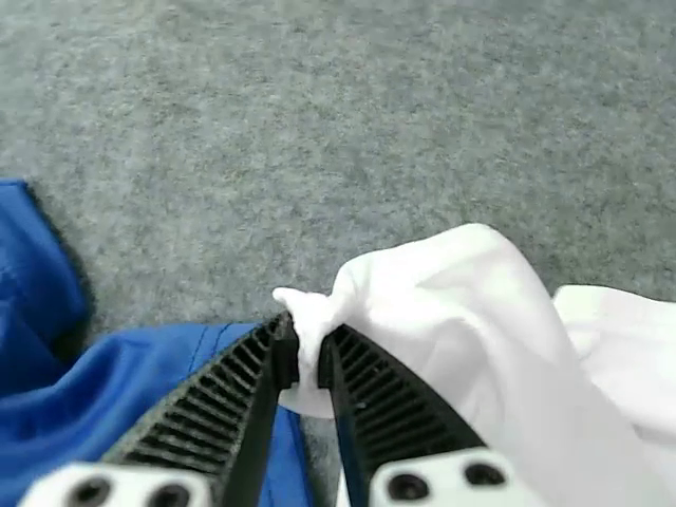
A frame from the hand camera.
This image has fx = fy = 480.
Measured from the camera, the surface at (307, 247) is 18 centimetres away.
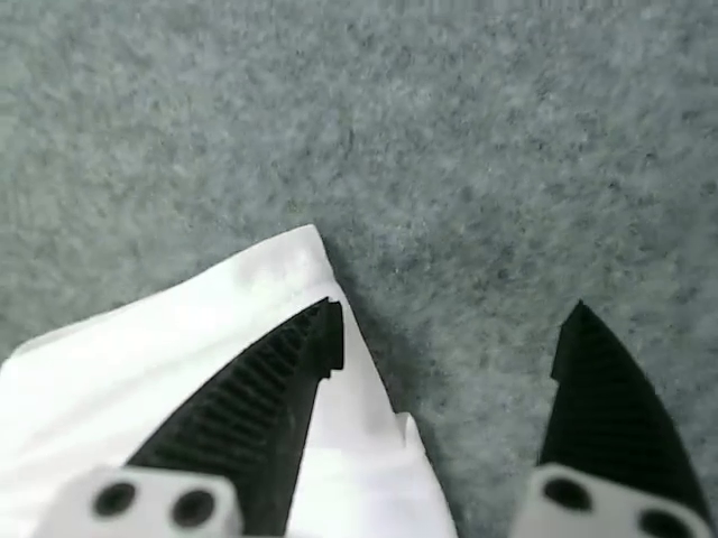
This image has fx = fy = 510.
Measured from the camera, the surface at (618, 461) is 8 centimetres away.
